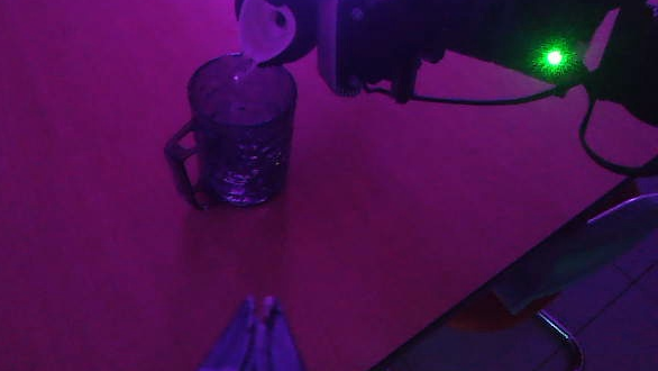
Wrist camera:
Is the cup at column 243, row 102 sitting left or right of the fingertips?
left
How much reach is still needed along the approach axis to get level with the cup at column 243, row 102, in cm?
30.0 cm
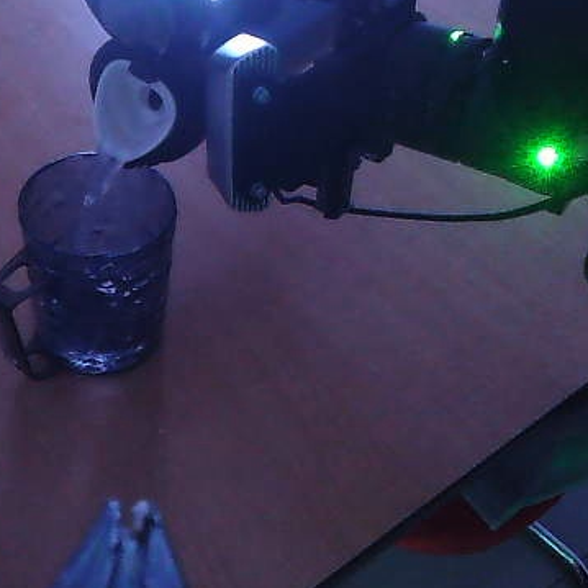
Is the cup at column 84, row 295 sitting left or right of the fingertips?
left
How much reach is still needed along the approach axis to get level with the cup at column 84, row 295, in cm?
23.5 cm
